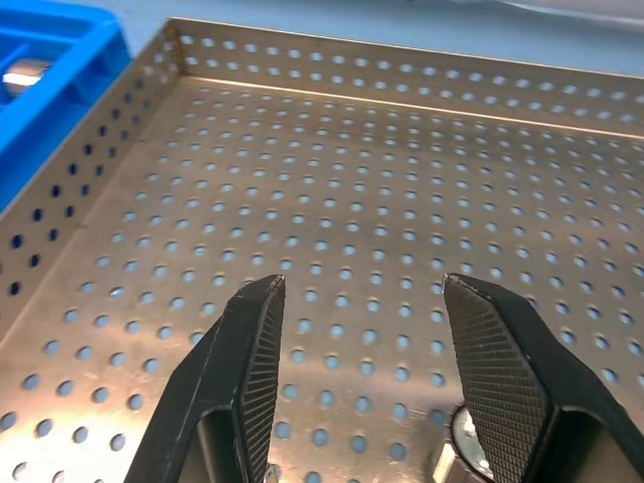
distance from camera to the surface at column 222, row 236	24 centimetres
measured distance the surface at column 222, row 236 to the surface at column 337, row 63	17 centimetres
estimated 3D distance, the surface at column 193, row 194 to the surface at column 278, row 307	19 centimetres
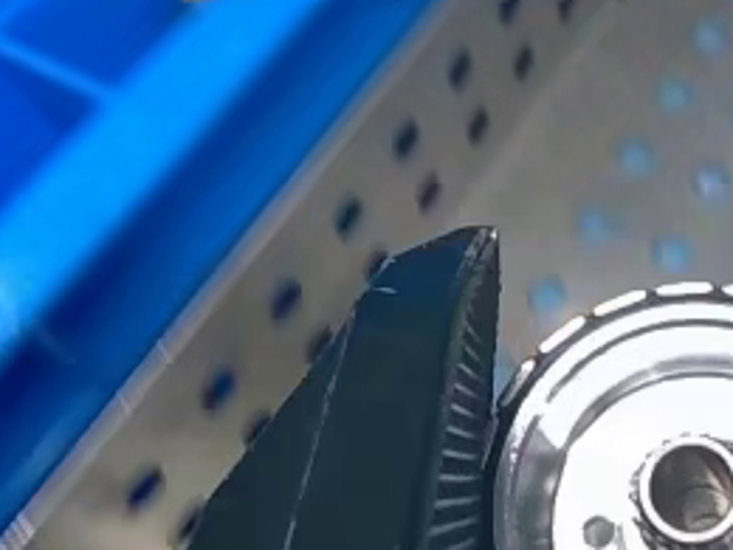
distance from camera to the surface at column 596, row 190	23 centimetres
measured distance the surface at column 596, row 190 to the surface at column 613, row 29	4 centimetres
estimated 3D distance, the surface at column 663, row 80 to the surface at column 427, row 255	16 centimetres
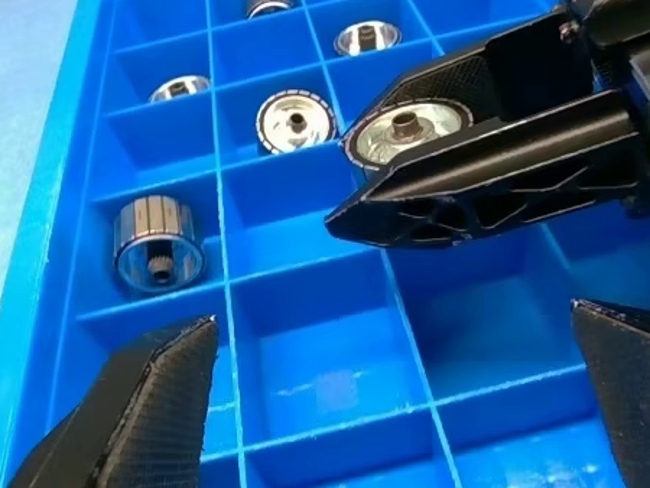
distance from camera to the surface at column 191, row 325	10 centimetres
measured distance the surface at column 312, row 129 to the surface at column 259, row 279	8 centimetres
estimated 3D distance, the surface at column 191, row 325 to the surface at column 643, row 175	10 centimetres
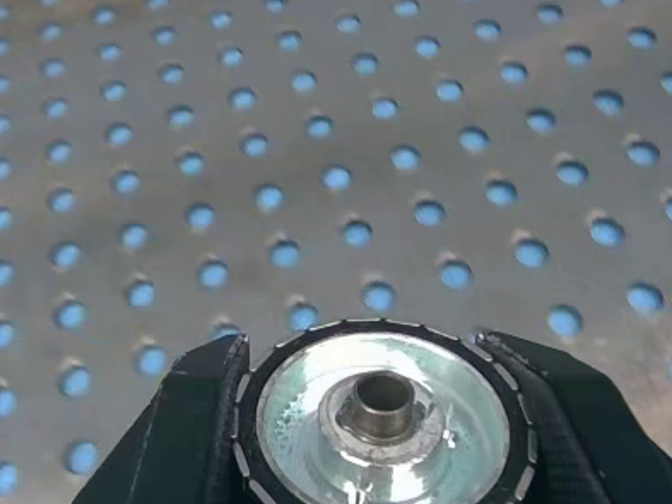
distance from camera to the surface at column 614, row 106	19 centimetres
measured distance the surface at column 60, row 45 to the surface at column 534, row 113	15 centimetres
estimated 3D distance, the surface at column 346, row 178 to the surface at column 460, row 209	3 centimetres
